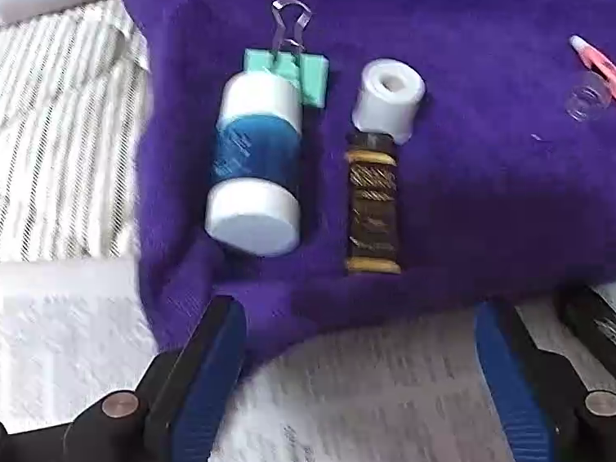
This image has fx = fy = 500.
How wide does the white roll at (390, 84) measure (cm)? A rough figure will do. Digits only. 3
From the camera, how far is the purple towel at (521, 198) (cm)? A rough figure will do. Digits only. 25
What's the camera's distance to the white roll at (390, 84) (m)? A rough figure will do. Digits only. 0.25
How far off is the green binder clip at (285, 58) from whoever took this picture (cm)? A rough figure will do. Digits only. 25
